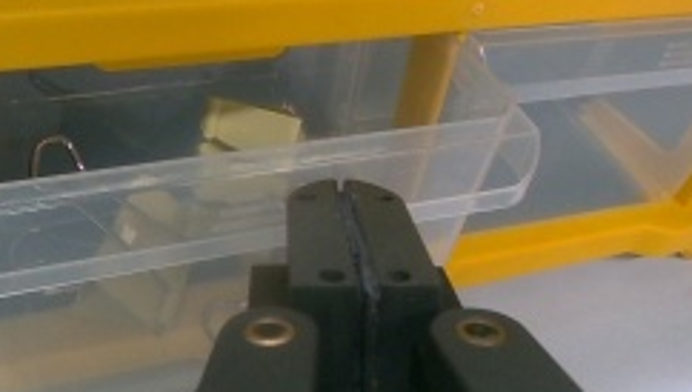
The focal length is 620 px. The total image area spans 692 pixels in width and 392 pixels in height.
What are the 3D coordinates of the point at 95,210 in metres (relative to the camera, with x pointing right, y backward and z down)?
(-0.035, -0.083, 0.002)

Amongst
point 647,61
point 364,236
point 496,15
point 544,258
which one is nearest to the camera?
point 364,236

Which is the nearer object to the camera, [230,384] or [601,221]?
[230,384]

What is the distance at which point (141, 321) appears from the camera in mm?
124

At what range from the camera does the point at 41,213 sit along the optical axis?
80mm

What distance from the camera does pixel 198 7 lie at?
0.113 meters

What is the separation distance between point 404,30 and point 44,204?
0.085 meters

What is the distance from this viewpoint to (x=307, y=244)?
0.285ft

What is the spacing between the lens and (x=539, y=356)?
0.229 ft

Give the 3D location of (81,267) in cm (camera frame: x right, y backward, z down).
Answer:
(-3.9, -8.8, 1.1)

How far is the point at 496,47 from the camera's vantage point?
0.147 meters

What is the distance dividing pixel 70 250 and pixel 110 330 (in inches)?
1.64

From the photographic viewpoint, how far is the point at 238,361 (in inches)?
2.61

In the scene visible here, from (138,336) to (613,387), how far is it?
156mm

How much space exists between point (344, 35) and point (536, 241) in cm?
12.0

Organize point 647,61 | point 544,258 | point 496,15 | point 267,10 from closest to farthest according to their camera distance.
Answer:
1. point 267,10
2. point 496,15
3. point 647,61
4. point 544,258

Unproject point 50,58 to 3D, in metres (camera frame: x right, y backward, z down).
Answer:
(-0.054, -0.108, -0.025)

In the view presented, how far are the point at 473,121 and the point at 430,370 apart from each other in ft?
0.157

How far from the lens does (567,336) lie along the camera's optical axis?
220 mm

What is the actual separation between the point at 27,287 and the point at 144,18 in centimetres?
5.3

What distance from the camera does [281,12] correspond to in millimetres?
120

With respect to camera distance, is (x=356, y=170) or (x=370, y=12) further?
(x=370, y=12)
